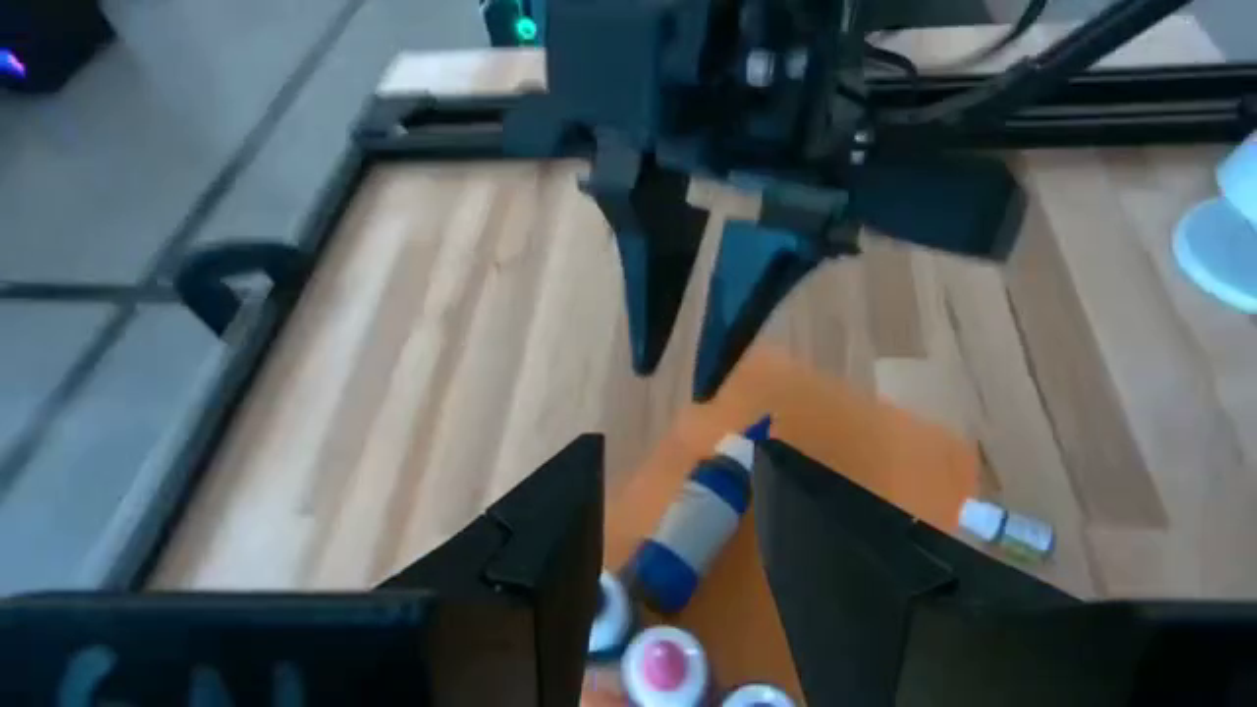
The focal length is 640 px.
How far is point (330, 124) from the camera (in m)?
2.156
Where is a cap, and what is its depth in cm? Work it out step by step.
Position in the image: (664, 658)
Opposite edges: (621, 666), (708, 666)
Size in the image = 708 - 621 = 87 px
Real size ~ 2.9 cm
Depth = focal length * real size / size in the image = 640 * 2.9 / 87 = 21.3 cm
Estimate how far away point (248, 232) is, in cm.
185.2
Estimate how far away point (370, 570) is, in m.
0.347
